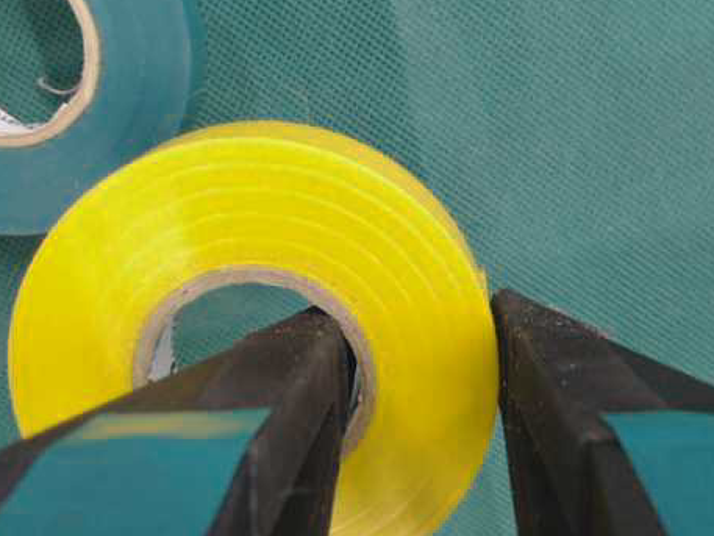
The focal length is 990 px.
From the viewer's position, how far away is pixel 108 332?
0.453ft

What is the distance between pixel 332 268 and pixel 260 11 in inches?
3.49

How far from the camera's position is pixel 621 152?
21.3cm

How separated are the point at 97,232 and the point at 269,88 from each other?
0.083m

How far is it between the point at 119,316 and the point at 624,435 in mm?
75

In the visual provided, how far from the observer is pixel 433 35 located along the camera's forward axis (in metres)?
0.207

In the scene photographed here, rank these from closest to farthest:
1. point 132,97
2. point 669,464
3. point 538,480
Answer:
point 669,464, point 538,480, point 132,97

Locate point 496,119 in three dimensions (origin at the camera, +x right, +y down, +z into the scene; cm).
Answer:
(3.0, -3.2, 21.1)

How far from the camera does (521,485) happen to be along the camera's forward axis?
0.129 meters

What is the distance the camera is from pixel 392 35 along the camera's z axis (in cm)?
20.7

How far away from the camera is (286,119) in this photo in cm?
21.1

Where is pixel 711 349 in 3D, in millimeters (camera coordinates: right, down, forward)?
(81, 18, 223)

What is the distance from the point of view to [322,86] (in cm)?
20.9

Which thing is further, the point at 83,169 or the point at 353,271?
the point at 83,169

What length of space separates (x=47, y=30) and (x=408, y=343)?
113mm

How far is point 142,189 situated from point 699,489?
0.082m

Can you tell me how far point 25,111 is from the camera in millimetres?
209

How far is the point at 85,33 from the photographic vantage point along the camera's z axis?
188mm

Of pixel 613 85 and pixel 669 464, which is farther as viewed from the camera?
pixel 613 85

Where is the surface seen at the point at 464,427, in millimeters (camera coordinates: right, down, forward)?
(16, 23, 143)

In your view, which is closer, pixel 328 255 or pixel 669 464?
pixel 669 464

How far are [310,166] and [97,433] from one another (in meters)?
0.054

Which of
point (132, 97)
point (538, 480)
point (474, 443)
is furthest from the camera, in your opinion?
point (132, 97)
